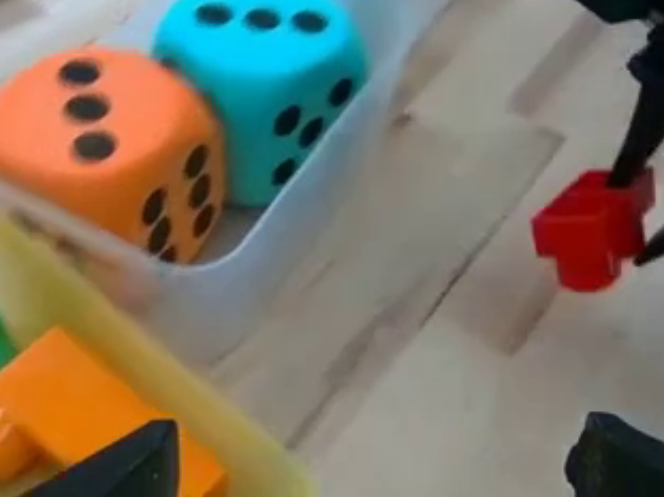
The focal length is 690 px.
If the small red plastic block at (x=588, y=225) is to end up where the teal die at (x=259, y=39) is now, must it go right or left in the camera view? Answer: Left
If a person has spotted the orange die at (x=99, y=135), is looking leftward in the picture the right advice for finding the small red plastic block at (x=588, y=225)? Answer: No
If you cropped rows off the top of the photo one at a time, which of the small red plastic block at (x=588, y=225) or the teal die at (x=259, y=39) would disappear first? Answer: The teal die
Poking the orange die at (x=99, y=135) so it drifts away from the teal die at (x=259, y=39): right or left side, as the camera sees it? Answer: Right
